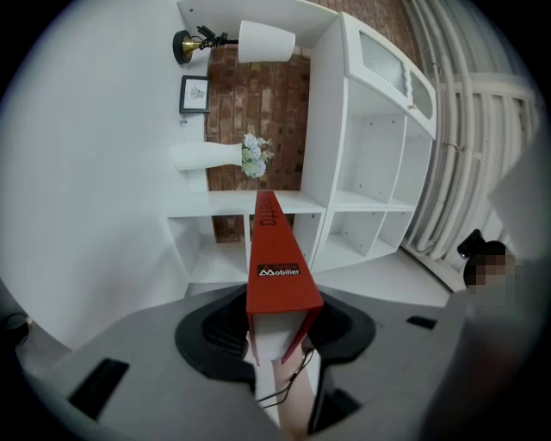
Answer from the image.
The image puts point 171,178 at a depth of 36 centimetres.
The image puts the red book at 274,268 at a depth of 9 centimetres.
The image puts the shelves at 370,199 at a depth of 50 centimetres.
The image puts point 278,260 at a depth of 10 centimetres.
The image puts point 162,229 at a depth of 30 centimetres.
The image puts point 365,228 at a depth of 58 centimetres.
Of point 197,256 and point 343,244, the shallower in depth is point 197,256.
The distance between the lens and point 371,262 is 101 centimetres.
